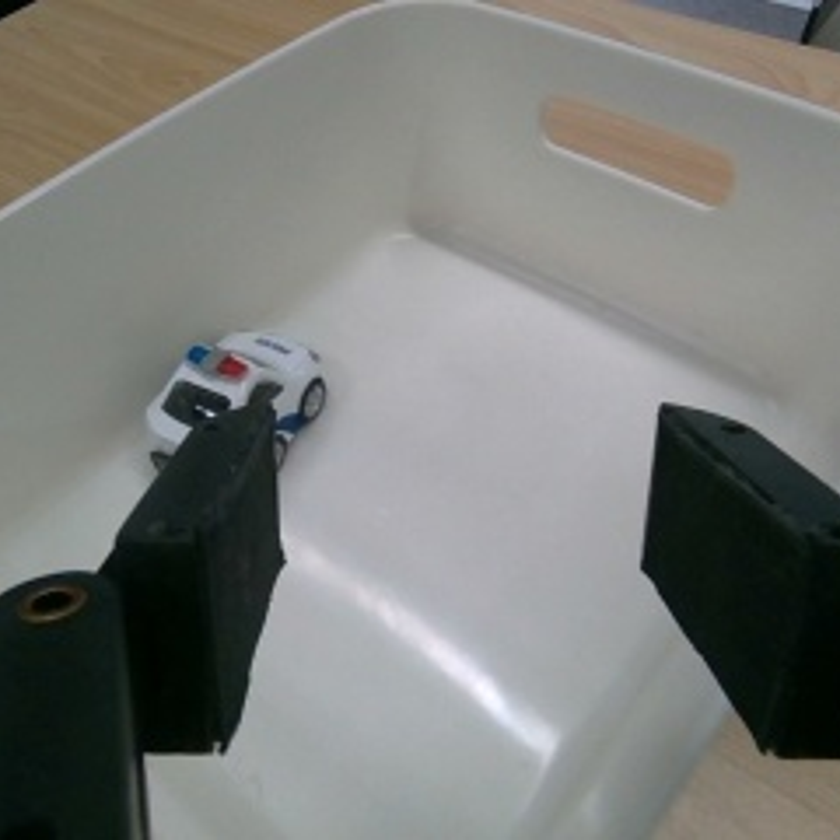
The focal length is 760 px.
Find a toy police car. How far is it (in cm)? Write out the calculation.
Position in the image: (243, 372)
Endpoints: (154, 401), (322, 397)
Size in the image = sqrt((322 - 154)^2 + (401 - 397)^2) = 168 px
True size ≈ 5.5 cm
Depth = focal length * true size / size in the image = 760 * 5.5 / 168 = 24.9 cm
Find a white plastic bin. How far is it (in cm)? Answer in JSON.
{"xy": [351, 204], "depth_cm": 30.0}
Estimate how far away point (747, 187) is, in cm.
23.1
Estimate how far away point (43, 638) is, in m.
0.061
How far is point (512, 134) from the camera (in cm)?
27.6
